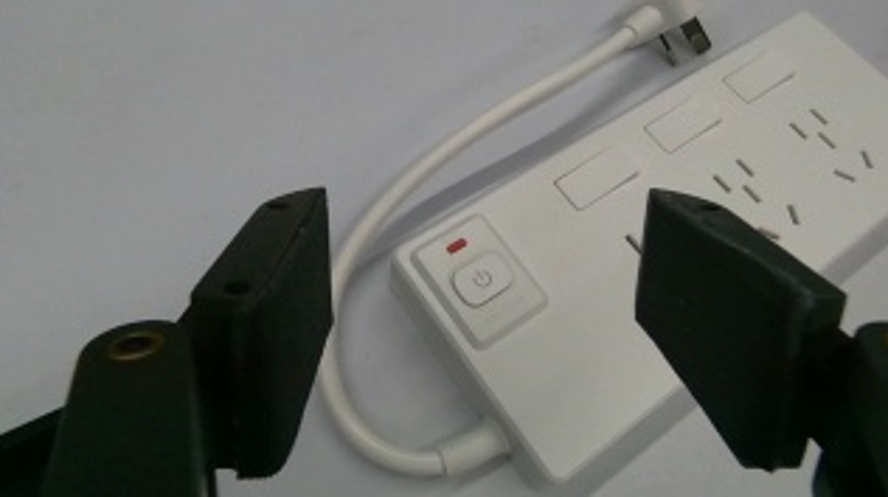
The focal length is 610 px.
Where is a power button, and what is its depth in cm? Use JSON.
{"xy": [481, 279], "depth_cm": 19.1}
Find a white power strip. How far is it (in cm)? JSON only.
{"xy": [785, 136], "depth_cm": 22.8}
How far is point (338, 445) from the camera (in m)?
0.192
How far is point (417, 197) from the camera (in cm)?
23.4
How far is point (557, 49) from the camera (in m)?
0.272
